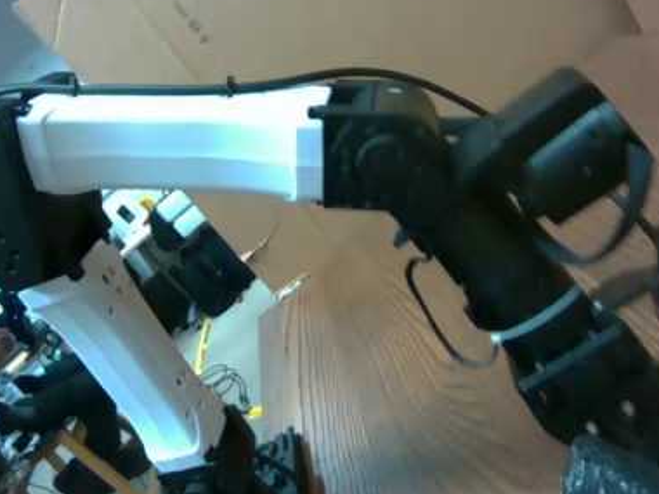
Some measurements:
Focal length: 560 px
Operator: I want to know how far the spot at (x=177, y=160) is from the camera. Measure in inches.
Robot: 12.8 in
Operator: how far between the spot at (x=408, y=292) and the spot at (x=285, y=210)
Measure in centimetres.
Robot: 32.4 cm
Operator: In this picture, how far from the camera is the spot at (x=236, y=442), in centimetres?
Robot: 49.2 cm
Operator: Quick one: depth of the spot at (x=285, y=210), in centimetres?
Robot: 100.4 cm
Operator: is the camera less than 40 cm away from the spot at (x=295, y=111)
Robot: Yes
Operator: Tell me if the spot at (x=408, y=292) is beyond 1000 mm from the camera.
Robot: No
